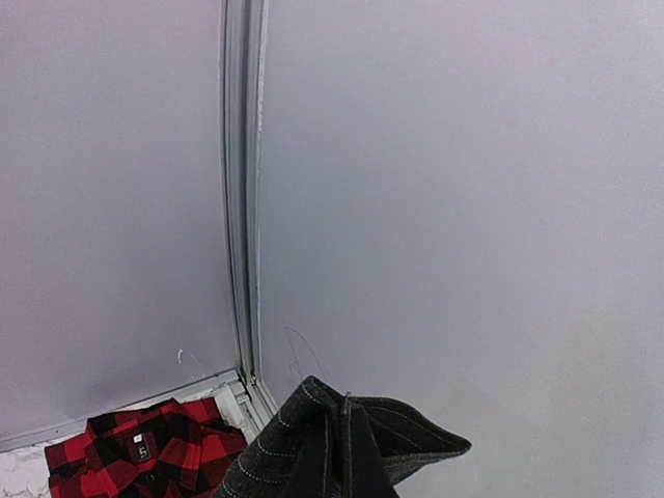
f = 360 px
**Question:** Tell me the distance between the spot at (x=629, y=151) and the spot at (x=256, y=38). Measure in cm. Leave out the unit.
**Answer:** 29.6

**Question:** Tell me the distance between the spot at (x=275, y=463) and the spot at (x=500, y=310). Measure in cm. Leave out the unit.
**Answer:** 12.1

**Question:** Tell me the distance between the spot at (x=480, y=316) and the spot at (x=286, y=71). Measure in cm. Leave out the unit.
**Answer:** 22.7

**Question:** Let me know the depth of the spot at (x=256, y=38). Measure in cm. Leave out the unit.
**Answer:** 28.1

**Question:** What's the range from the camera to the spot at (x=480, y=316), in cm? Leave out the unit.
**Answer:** 16.6

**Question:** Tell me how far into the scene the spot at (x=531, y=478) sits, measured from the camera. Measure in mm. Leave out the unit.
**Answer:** 149

